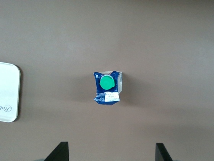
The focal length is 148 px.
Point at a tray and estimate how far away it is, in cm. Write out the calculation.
Position in the image: (7, 92)
Endpoints: (10, 63), (10, 122)
Span in pixels = 122 - 63 = 59 px
True span ≈ 21.8 cm
Distance = focal length × true span / span in pixels = 148 × 21.8 / 59 = 54.7 cm
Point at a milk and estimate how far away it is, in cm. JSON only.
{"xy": [107, 87], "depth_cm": 33.8}
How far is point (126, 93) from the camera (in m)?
0.544
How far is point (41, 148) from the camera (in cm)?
58.1
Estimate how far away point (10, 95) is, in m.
0.545
